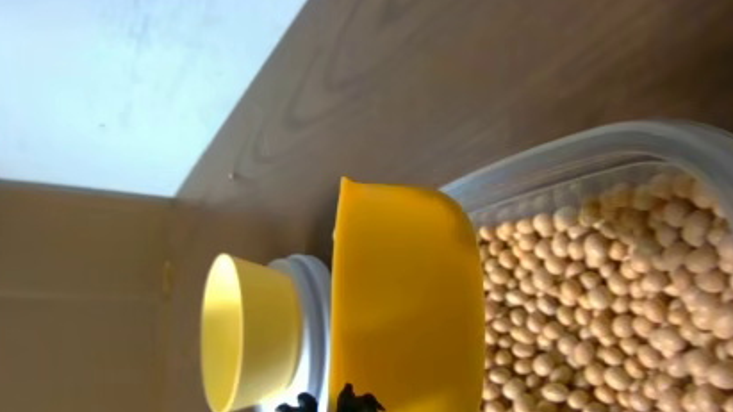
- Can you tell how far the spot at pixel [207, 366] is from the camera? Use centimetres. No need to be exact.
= 46
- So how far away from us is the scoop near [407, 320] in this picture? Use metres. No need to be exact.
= 0.11
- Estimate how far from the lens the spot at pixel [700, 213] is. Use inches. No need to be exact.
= 6
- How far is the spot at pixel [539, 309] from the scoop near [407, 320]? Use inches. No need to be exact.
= 4
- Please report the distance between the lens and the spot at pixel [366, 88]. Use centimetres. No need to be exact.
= 44
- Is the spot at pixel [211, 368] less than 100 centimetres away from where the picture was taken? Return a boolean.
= True
